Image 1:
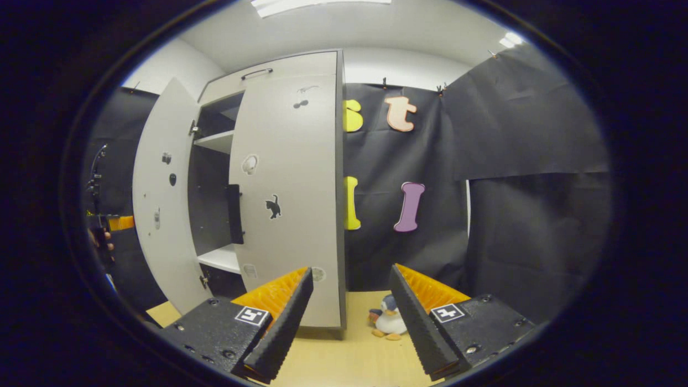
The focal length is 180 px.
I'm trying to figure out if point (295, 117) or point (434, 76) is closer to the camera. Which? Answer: point (295, 117)
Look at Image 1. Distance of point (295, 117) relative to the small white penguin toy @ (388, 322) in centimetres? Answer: 76.0
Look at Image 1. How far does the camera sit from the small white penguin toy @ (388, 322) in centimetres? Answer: 44.3
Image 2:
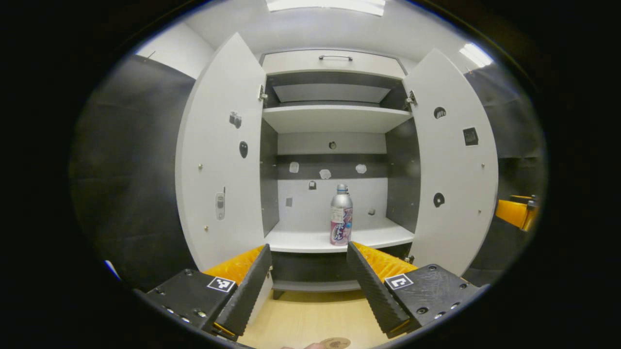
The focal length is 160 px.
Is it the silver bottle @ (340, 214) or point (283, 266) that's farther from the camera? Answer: point (283, 266)
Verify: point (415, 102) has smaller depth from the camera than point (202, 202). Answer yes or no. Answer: No
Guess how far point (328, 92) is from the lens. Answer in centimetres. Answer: 54.2
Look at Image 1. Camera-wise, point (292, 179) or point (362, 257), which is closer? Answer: point (292, 179)
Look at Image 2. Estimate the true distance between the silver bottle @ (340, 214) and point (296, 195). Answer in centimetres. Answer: 28.6
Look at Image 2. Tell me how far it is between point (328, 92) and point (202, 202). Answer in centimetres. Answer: 60.9
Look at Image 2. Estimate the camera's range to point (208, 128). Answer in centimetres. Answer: 17.7
